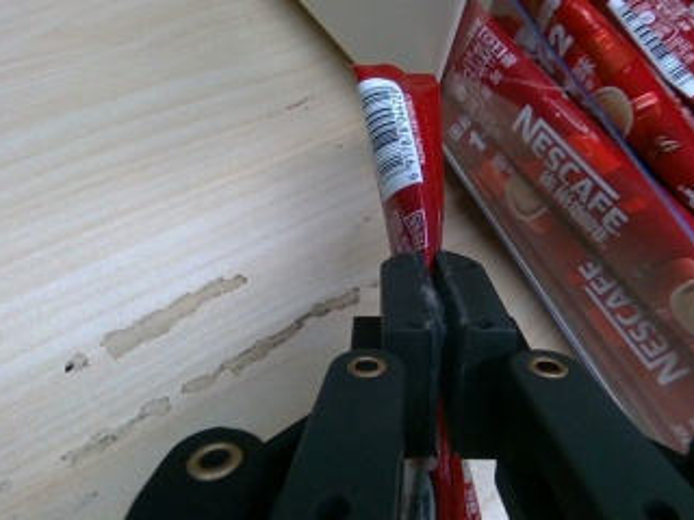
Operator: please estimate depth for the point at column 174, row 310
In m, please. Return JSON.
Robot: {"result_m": 0.150}
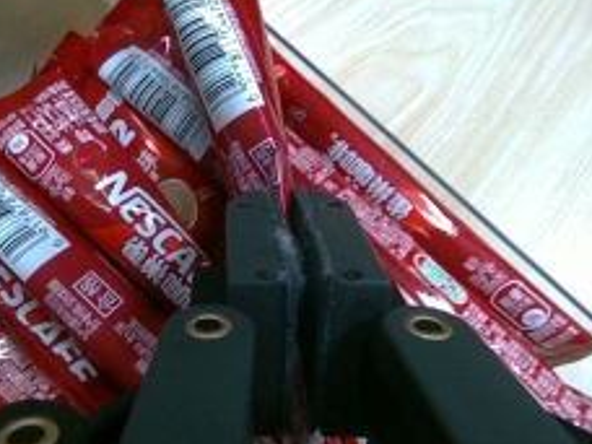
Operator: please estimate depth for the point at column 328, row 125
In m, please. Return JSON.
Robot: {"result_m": 0.135}
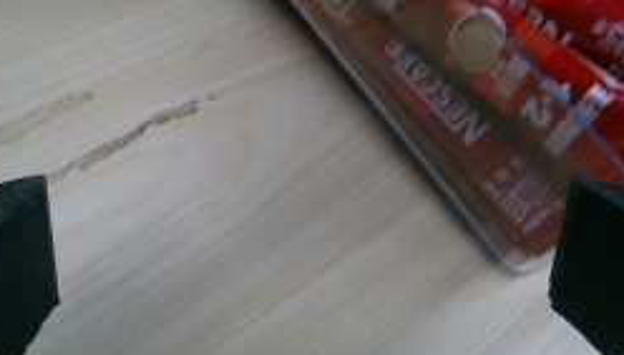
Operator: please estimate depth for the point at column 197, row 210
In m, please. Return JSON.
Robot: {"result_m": 0.171}
